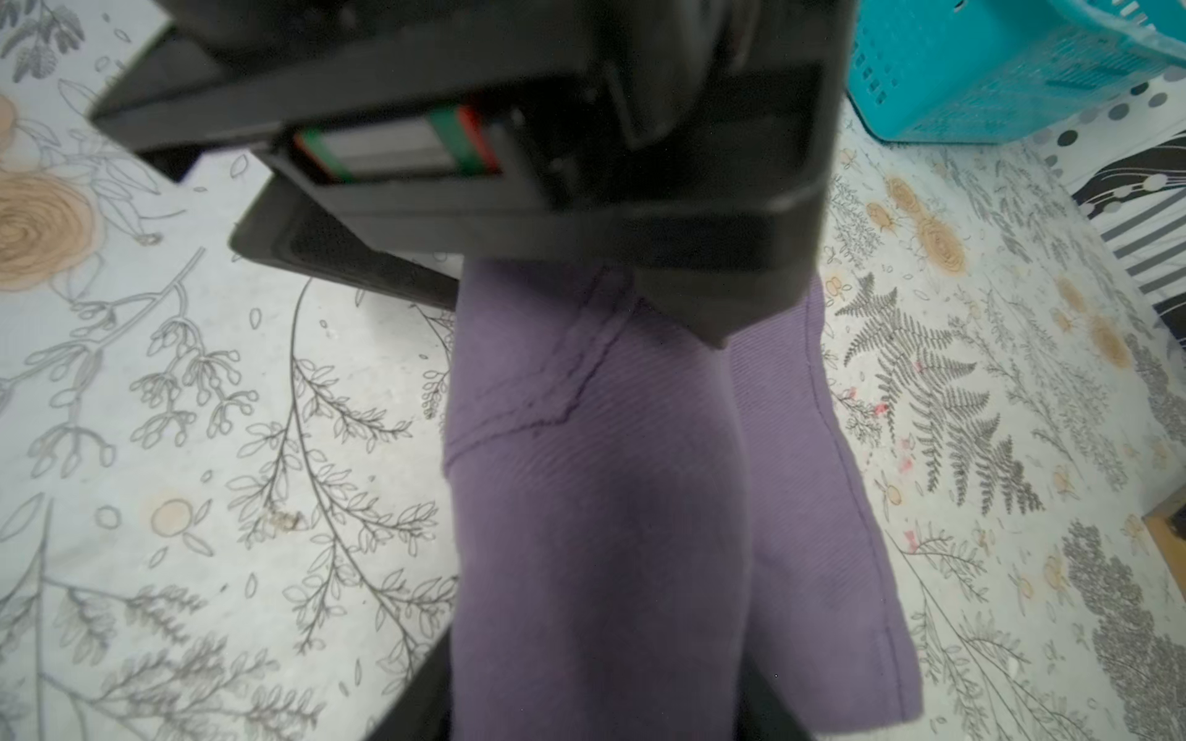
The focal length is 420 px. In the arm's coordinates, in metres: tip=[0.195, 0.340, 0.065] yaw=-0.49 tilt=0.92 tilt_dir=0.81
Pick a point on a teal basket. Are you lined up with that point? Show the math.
Teal basket: at (961, 70)
Spot straight below the gripper: (539, 593)
Gap right in the image: about 0.222 m
Gap up in the image: about 0.257 m
Image right, in the arm's axes = (cos(yaw), sin(yaw)) = (cos(-0.49), sin(-0.49)) = (0.882, -0.471)
Image up, in the arm's axes = (-sin(yaw), cos(yaw)) = (0.471, 0.882)
Move = gap right * image right + gap up * image up = 0.222 * (0.882, -0.471) + 0.257 * (0.471, 0.882) = (0.317, 0.122) m
Goal = tip + move = (0.195, 0.340) + (0.317, 0.122) = (0.512, 0.462) m
Distance to move = sqrt(0.317^2 + 0.122^2) = 0.340 m
Lined up (within 0.02 m)? 0.340 >= 0.02, so no
